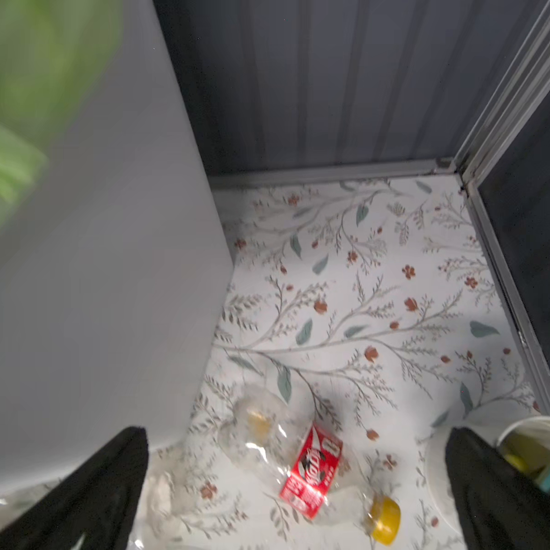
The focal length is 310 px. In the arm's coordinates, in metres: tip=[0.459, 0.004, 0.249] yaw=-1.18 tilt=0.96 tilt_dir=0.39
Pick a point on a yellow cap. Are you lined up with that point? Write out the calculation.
Yellow cap: pixel (385, 508)
Where the gripper would land if lowered vertically: (292, 444)
Offset right in the picture ≈ 0.074 m
Offset up in the picture ≈ -0.043 m
Picture right, in the arm's axes = (cos(yaw), sin(yaw)) = (cos(-1.18), sin(-1.18)) = (0.381, -0.925)
Picture up, in the arm's axes = (-sin(yaw), cos(yaw)) = (0.925, 0.381)
Move = offset right × picture right + offset up × picture up = 0.074 × (0.381, -0.925) + (-0.043) × (0.925, 0.381) = (-0.012, -0.085) m
Goal = tip + move = (0.459, 0.004) + (-0.012, -0.085) = (0.447, -0.081) m
Distance to move = √((-0.012)² + (-0.085)²) = 0.086 m
Lined up (within 0.02 m)? 0.086 ≥ 0.02, so no
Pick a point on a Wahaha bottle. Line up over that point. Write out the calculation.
Wahaha bottle: pixel (275, 443)
Where the gripper would land if lowered vertically: (292, 444)
Offset right in the picture ≈ -0.018 m
Offset up in the picture ≈ 0.001 m
Picture right, in the arm's axes = (cos(yaw), sin(yaw)) = (cos(-1.18), sin(-1.18)) = (0.381, -0.925)
Picture up, in the arm's axes = (-sin(yaw), cos(yaw)) = (0.925, 0.381)
Move = offset right × picture right + offset up × picture up = -0.018 × (0.381, -0.925) + 0.001 × (0.925, 0.381) = (-0.006, 0.017) m
Goal = tip + move = (0.459, 0.004) + (-0.006, 0.017) = (0.453, 0.021) m
Distance to move = √((-0.006)² + 0.017²) = 0.018 m
Lined up already (within 0.02 m)? 0.018 < 0.02, so yes
